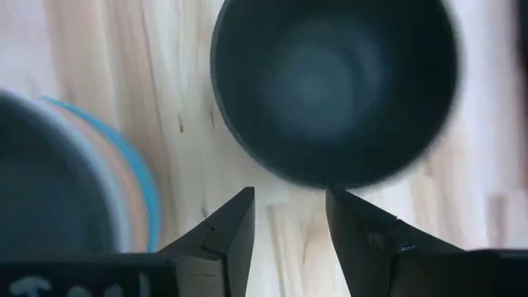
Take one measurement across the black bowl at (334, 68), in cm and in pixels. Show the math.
Real span ≈ 14.6 cm
Opposite edges: (215, 93), (453, 93)
Span in pixels = 453 − 215 = 238 px
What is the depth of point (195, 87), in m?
0.225
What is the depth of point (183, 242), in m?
0.063
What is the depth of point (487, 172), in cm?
24.4
